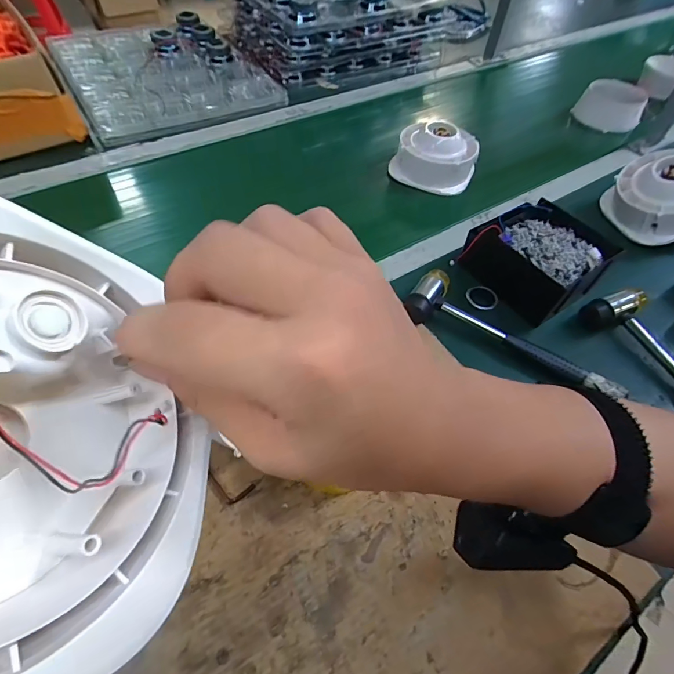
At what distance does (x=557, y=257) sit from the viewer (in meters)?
0.46

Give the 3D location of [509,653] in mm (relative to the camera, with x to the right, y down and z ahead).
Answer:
(131, 239, 292)

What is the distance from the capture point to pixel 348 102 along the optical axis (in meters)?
0.80

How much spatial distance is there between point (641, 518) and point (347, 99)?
86.6 cm

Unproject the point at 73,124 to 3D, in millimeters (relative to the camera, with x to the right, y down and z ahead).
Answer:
(-433, -348, 634)

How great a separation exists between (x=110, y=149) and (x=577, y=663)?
88.7cm

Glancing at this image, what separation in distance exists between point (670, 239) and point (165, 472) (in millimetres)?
717

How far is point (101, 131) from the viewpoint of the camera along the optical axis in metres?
0.67

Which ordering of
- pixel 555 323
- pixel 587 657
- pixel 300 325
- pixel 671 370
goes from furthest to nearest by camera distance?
pixel 555 323 > pixel 671 370 > pixel 587 657 > pixel 300 325

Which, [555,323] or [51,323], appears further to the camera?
[555,323]

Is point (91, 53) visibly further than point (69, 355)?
Yes

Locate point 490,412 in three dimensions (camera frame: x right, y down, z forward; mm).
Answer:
(71, 35, 178)

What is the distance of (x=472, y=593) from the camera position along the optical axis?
1.013 feet

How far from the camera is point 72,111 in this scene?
2.041 ft

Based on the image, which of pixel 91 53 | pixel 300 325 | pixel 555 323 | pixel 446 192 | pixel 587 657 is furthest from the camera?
pixel 91 53

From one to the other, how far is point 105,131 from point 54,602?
769mm

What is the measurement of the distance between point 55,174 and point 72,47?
0.45 metres

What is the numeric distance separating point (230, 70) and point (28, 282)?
3.027 ft

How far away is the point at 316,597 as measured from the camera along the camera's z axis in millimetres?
305

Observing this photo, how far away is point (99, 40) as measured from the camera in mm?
865

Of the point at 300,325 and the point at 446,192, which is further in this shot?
the point at 446,192

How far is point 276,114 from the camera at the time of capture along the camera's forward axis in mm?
763

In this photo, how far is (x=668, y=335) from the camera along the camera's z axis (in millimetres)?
497
